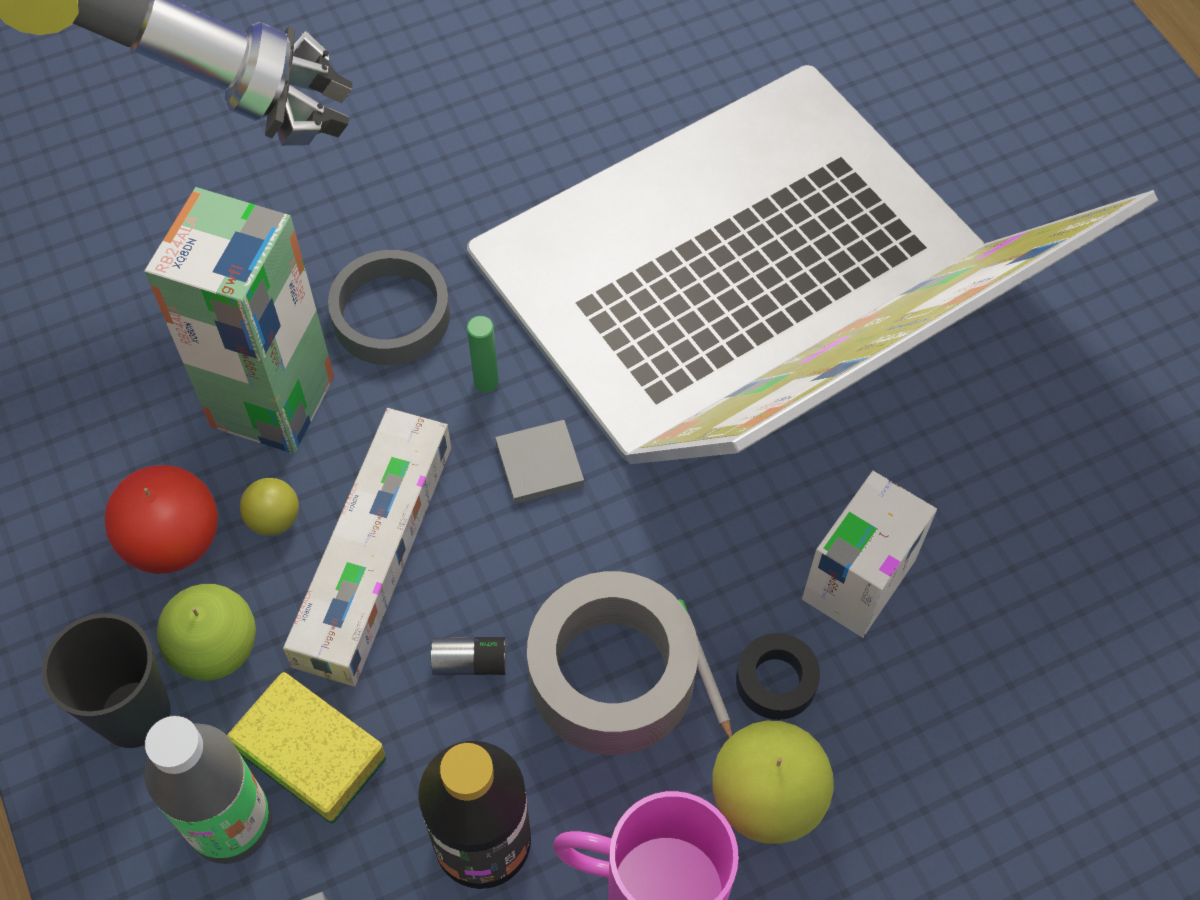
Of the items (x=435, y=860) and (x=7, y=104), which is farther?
(x=7, y=104)

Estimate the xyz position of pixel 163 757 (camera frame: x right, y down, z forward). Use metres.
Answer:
(-0.248, 0.175, 0.894)

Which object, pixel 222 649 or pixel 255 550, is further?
pixel 255 550

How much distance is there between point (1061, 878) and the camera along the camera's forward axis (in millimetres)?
1027

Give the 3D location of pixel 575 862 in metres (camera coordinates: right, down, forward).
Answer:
(-0.016, 0.261, 0.997)

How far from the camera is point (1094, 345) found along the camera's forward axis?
1.227m

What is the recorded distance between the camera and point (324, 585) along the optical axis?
108.4 centimetres

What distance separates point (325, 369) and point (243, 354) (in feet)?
0.416

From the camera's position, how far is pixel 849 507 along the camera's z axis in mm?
1063

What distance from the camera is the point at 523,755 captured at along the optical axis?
1066 mm

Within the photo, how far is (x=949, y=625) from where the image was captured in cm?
111.3

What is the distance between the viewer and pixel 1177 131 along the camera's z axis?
52.44 inches

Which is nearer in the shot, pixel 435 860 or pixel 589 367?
pixel 435 860

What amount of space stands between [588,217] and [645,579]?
1.114 feet

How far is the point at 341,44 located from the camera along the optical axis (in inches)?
54.13

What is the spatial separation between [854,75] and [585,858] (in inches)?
28.43

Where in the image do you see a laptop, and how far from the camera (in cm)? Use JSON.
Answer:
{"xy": [750, 271], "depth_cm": 124.5}

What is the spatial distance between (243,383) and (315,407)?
9.5cm
